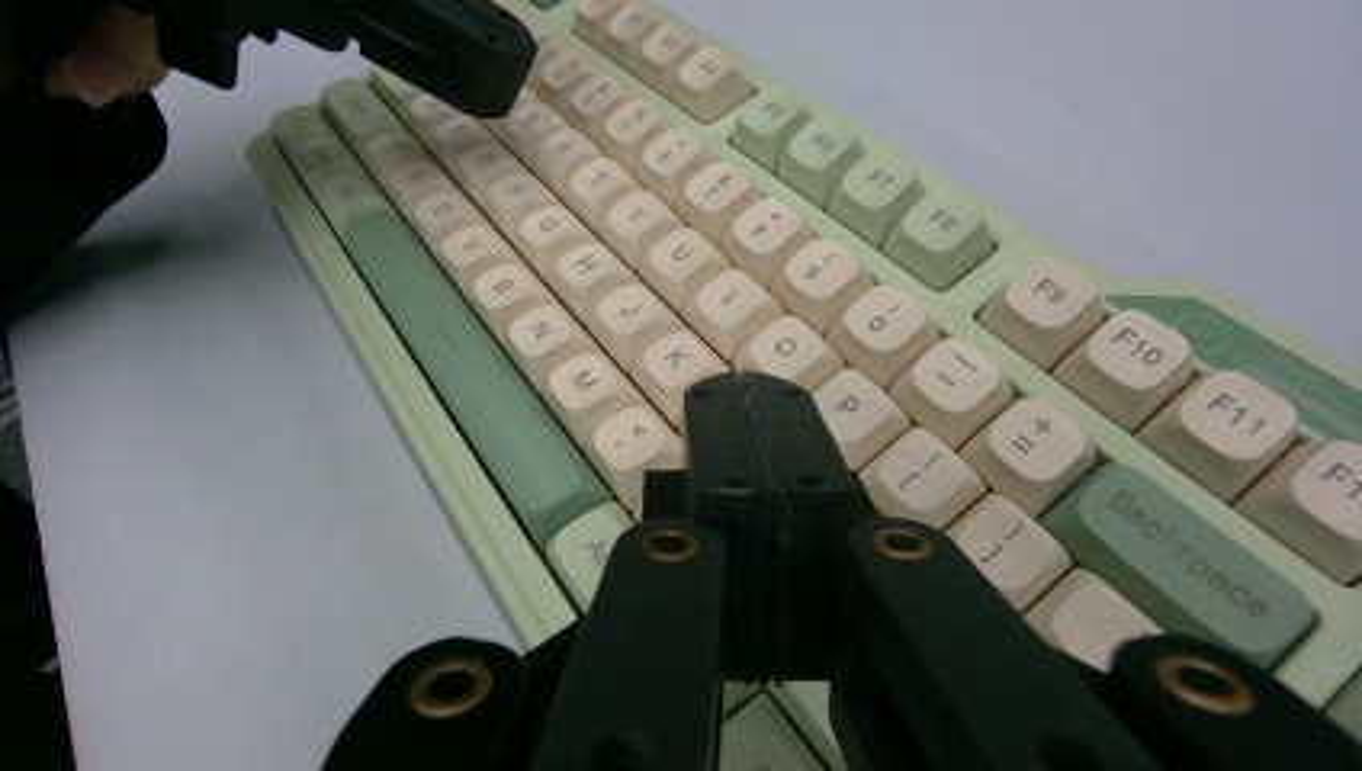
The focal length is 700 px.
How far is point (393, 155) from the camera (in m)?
0.21
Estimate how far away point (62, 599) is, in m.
0.17
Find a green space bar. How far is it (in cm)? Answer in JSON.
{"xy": [531, 457], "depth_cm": 14.7}
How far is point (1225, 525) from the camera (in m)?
0.12
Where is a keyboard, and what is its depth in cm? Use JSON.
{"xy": [602, 248], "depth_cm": 17.5}
